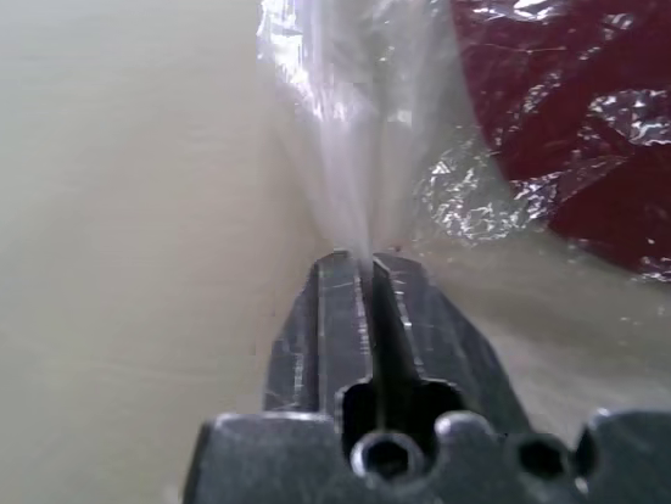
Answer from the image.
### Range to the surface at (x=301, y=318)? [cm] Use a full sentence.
The estimated depth of the surface at (x=301, y=318) from the camera is 7.6 centimetres.

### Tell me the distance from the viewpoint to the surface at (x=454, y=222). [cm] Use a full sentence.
The surface at (x=454, y=222) is at a depth of 11.6 centimetres.

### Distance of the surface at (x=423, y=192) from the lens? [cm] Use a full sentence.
In camera coordinates, the surface at (x=423, y=192) has a depth of 11.7 centimetres.

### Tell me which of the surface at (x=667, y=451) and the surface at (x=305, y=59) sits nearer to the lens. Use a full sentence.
Checking the surface at (x=667, y=451) against the surface at (x=305, y=59), the one with less depth is the surface at (x=667, y=451).

